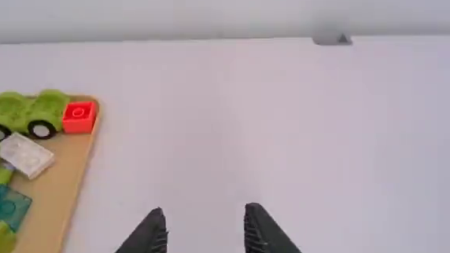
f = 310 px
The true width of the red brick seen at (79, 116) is 3.7 cm.
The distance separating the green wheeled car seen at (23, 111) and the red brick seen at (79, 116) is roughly 6.5 cm.
